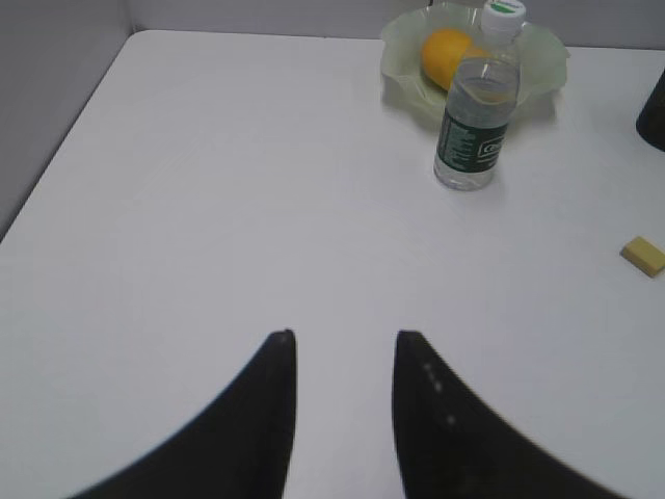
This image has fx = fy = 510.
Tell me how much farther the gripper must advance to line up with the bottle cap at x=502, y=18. That'd be 31.6 cm.
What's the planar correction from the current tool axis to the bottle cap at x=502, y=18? Shift 12.2 cm right and 8.4 cm up.
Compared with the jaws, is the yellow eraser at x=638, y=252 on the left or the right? Confirmed: right.
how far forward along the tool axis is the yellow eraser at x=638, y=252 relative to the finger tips 30.4 cm.
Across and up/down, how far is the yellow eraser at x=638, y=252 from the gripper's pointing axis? It's 25.6 cm right and 10.0 cm down.
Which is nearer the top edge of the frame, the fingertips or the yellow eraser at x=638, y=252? The yellow eraser at x=638, y=252 is closer to the top edge than the fingertips.
